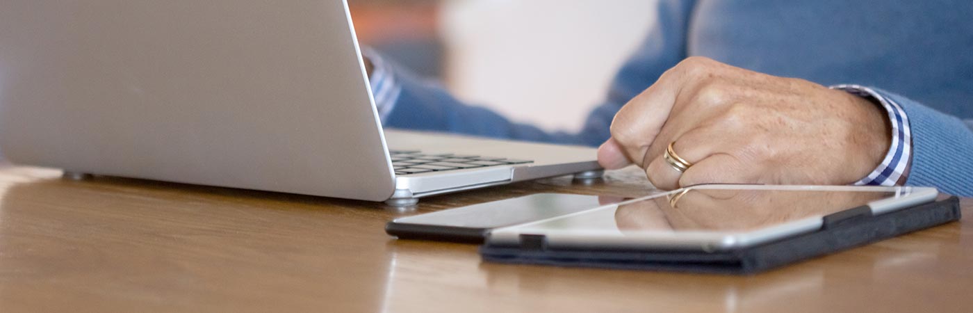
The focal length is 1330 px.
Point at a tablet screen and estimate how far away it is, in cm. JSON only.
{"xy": [713, 211], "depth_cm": 67.1}
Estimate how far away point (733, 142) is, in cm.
93.7
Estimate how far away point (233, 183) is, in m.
0.92
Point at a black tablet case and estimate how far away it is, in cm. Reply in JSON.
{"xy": [741, 259], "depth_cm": 60.1}
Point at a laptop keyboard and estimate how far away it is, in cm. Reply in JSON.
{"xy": [443, 162], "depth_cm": 97.8}
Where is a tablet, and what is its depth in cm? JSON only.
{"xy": [708, 215], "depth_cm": 65.5}
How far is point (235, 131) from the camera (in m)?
0.88
